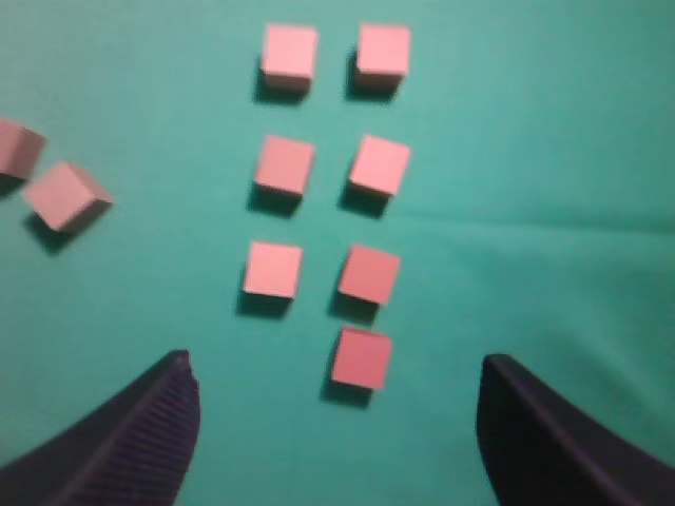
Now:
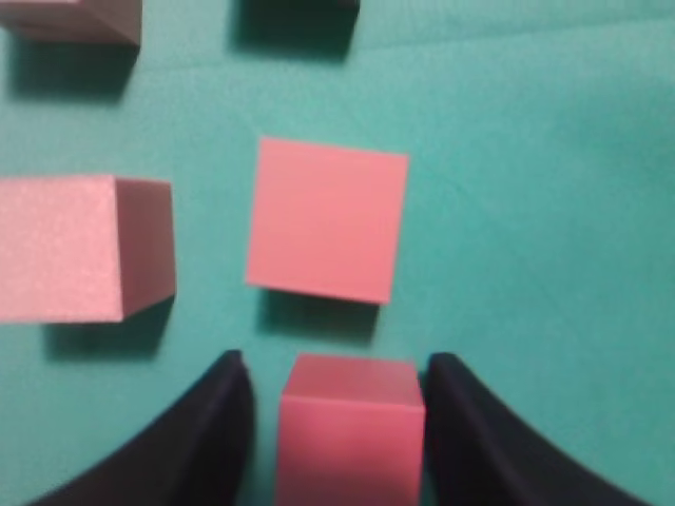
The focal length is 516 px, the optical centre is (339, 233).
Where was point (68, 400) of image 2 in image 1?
[255, 342]
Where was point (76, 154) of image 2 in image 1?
[282, 245]
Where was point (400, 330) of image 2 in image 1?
[393, 335]
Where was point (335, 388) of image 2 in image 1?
[372, 347]
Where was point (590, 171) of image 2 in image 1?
[471, 287]
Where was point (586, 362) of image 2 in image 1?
[461, 359]
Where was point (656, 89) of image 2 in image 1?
[497, 262]
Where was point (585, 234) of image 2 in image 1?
[467, 310]
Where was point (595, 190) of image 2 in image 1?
[472, 294]
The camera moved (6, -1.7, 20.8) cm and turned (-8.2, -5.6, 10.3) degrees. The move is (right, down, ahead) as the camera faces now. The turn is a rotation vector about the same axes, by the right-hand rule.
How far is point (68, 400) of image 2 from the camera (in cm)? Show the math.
In image 1: (255, 342)
Lens distortion: small
With the camera's turn undone = (255, 342) rotated by (8.2, 5.6, -10.3) degrees = (321, 275)
Disparity in x = 321 − 68 = 253 px
Pixels from centre = 321 − 339 = -18 px
Depth = (focal length × move right − pixels from centre × move ahead) / disparity = (516 × 6 − (-18) × 20.8) / 253 = (3096 − (-374.4)) / 253 = 3470.4 / 253 = 13.7 cm
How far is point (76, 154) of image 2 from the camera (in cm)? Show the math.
In image 1: (282, 245)
Lens distortion: small
With the camera's turn undone = (282, 245) rotated by (8.2, 5.6, -10.3) degrees = (329, 177)
Disparity in x = 329 − 76 = 253 px
Pixels from centre = 329 − 339 = -10 px
Depth = (focal length × move right − pixels from centre × move ahead) / disparity = (516 × 6 − (-10) × 20.8) / 253 = (3096 − (-208)) / 253 = 3304 / 253 = 13.1 cm
